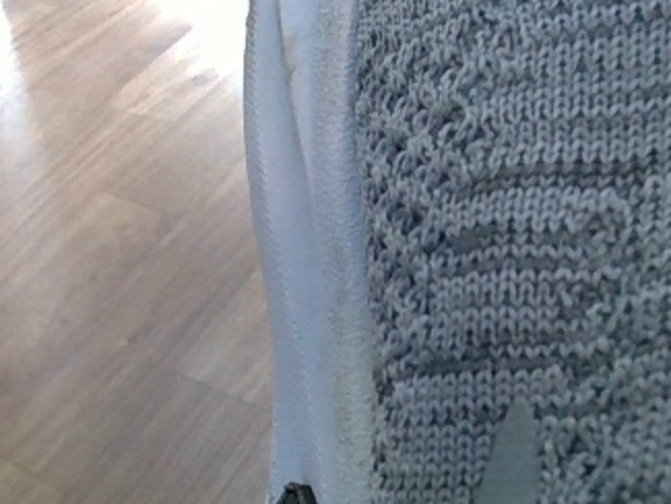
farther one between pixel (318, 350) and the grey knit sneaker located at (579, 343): pixel (318, 350)
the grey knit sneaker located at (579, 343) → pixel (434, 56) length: 36 mm
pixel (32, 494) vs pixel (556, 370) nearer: pixel (556, 370)
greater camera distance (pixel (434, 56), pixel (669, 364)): pixel (434, 56)
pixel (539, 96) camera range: 81 mm
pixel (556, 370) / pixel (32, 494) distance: 636 mm
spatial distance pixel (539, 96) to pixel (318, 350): 36 mm
